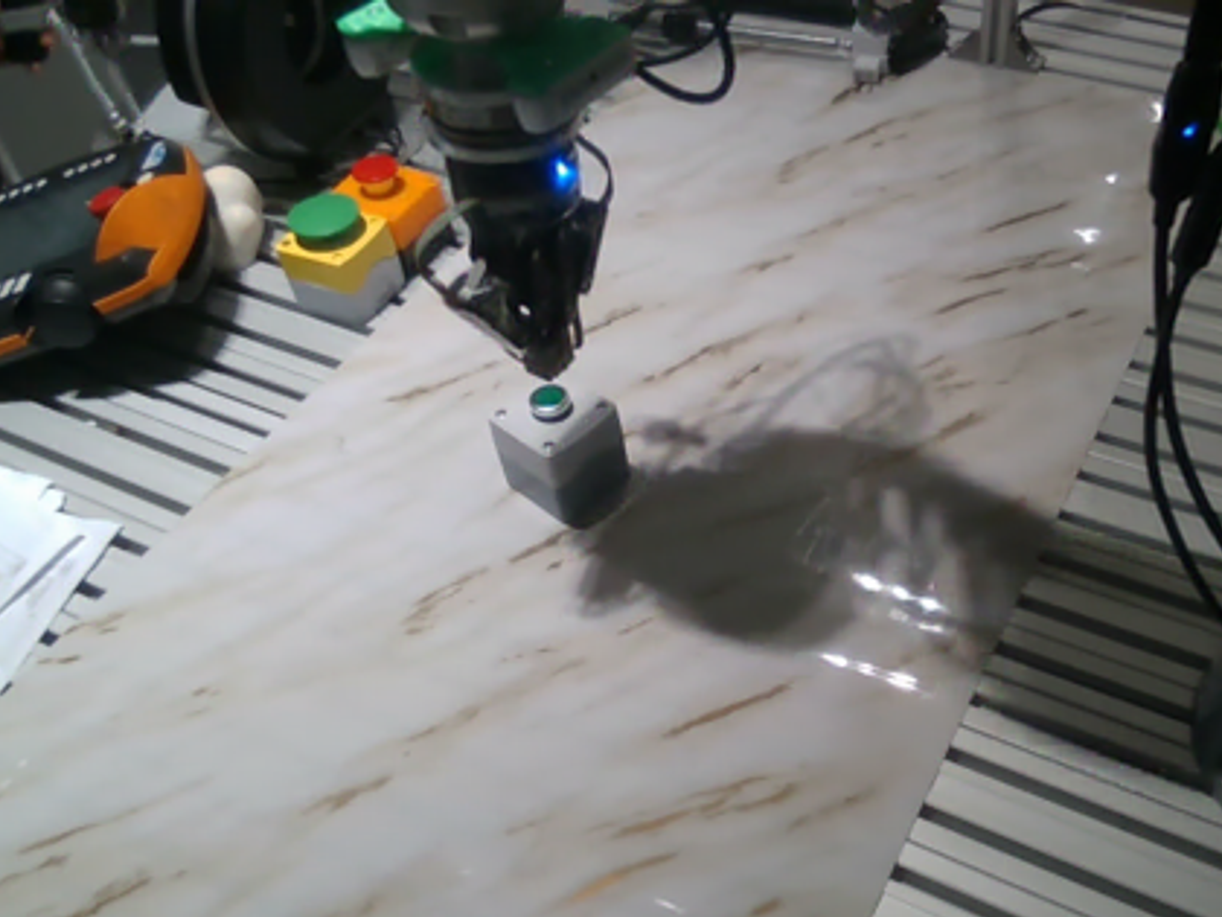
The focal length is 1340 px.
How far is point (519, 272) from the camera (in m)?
0.80
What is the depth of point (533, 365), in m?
0.87
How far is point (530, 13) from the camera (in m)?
0.68
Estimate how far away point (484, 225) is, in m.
0.77
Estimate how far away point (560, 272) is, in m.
0.83
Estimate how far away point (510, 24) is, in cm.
67.4
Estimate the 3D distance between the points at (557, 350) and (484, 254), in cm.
10.8
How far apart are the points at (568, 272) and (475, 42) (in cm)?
18.2
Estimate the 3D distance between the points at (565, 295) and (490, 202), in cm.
10.7
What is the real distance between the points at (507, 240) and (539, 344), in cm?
9.0
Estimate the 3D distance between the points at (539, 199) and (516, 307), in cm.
10.3
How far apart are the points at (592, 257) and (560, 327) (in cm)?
4.9
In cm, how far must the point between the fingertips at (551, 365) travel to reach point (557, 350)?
1.2
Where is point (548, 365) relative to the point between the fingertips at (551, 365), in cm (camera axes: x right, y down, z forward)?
0.2, 0.2, -1.9
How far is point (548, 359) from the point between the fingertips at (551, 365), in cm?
2.3
